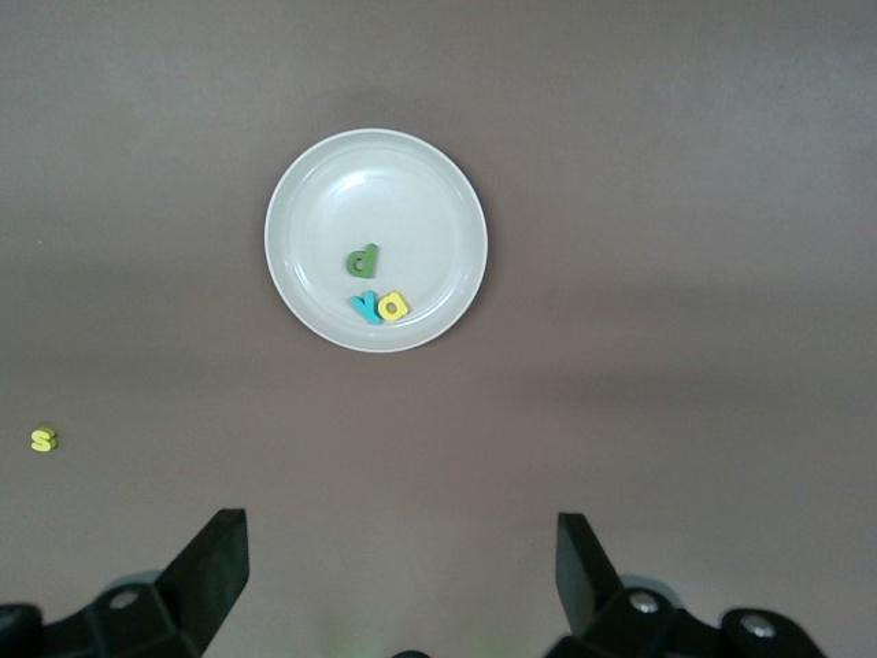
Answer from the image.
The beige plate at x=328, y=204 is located 37.3 cm from the end effector's fingertips.
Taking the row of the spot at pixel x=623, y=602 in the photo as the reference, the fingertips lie above it.
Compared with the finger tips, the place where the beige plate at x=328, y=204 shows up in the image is higher.
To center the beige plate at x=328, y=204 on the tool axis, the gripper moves 8.9 cm to the left and 13.6 cm up.
